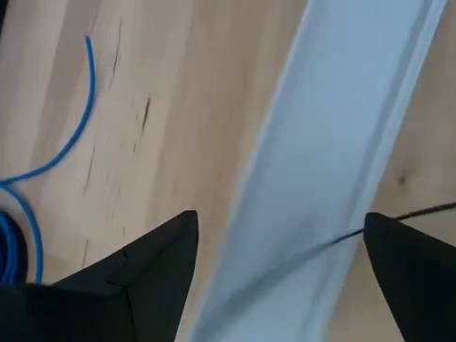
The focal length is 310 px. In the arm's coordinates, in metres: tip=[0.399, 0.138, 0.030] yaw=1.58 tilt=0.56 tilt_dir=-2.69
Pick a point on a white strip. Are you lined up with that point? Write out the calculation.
White strip: at (342, 99)
Going straight down, the gripper lands at: (299, 226)
Gap right in the image ≈ 0.022 m
Gap up in the image ≈ 0.057 m
Image right, in the arm's axes = (cos(yaw), sin(yaw)) = (cos(1.58), sin(1.58)) = (-0.009, 1.000)
Image up, in the arm's axes = (-sin(yaw), cos(yaw)) = (-1.000, -0.009)
Move = gap right × image right + gap up × image up = 0.022 × (-0.009, 1.000) + 0.057 × (-1.000, -0.009) = (-0.057, 0.021) m
New position = tip + move = (0.399, 0.138) + (-0.057, 0.021) = (0.342, 0.159) m
Length of the move = √((-0.057)² + 0.021²) = 0.061 m
Lined up (within 0.02 m)? 0.061 ≥ 0.02, so no
